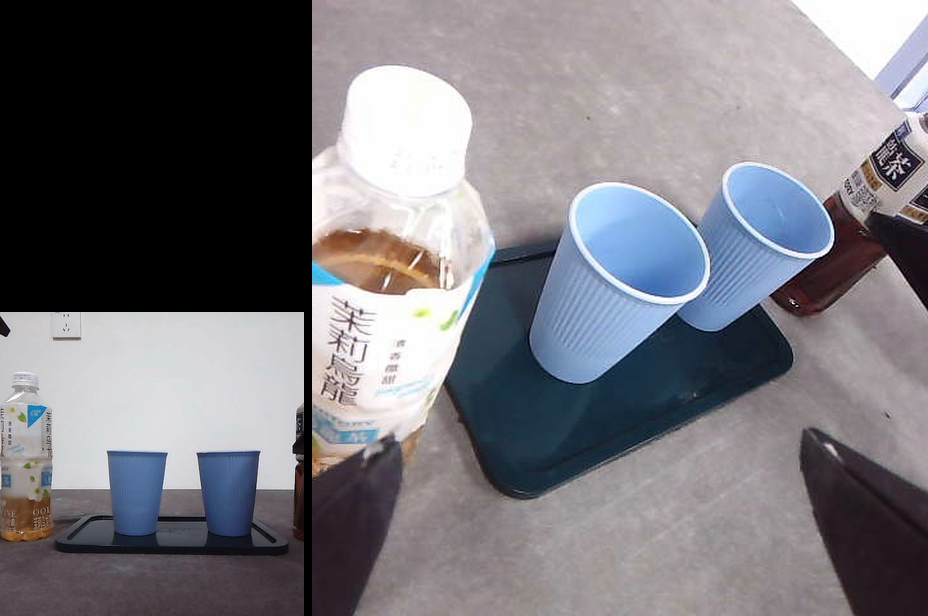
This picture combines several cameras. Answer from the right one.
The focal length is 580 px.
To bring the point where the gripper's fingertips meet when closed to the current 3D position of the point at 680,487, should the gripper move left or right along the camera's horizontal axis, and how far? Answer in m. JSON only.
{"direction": "right", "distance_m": 0.040}

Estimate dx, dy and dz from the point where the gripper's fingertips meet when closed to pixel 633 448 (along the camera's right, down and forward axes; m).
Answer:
(0.011, 0.057, 0.235)

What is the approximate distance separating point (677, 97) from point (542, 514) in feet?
1.607

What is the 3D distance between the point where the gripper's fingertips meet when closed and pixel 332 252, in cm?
9.4

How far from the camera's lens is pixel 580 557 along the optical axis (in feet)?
1.024

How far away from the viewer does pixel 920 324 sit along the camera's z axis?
586 mm

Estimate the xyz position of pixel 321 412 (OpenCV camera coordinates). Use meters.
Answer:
(-0.110, 0.039, 0.212)

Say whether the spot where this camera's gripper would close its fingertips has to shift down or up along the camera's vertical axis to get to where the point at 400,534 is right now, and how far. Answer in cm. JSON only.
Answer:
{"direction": "down", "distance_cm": 8.0}

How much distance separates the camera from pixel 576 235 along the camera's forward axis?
290 millimetres

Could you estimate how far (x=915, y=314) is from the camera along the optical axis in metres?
0.593

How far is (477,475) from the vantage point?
12.36 inches

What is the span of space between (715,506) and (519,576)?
132 mm

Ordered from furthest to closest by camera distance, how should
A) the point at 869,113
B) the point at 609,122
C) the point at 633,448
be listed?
1. the point at 869,113
2. the point at 609,122
3. the point at 633,448

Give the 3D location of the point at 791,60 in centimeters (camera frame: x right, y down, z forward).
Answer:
(24.6, -35.7, 85.0)

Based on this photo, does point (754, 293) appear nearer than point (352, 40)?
Yes

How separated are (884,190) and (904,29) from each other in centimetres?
133.5

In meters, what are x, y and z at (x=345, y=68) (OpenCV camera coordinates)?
(-0.216, -0.188, 0.453)

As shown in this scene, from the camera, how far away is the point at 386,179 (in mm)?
146

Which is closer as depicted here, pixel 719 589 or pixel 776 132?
pixel 719 589

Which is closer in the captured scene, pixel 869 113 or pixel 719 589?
pixel 719 589

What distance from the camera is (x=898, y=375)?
52.3 cm

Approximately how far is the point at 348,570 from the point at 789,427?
1.230 feet

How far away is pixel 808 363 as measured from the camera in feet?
1.579

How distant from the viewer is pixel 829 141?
0.743 meters

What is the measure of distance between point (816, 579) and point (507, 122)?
0.416 metres

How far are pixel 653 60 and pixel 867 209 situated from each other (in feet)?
1.199

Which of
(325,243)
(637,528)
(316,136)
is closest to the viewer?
(325,243)
